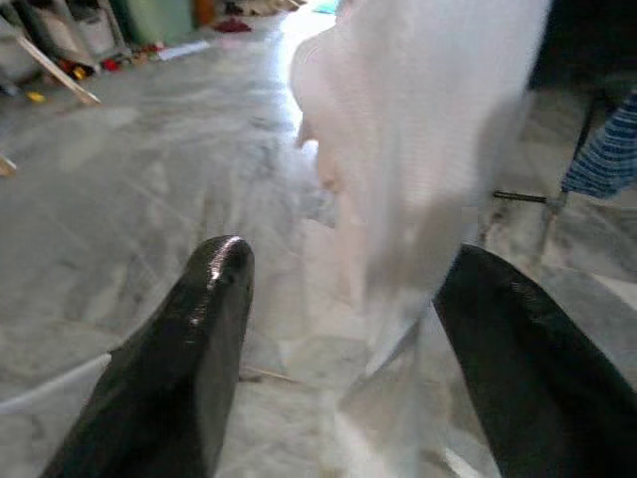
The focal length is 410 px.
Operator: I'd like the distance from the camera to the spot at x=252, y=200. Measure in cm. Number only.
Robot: 123.6
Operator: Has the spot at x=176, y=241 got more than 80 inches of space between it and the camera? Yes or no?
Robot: no
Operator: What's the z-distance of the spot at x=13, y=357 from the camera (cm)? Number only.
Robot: 88.1
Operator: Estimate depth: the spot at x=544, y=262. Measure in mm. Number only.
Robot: 1093
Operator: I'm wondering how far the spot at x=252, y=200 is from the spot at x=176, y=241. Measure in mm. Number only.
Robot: 258
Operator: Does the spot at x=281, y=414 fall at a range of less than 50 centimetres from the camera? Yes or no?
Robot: no
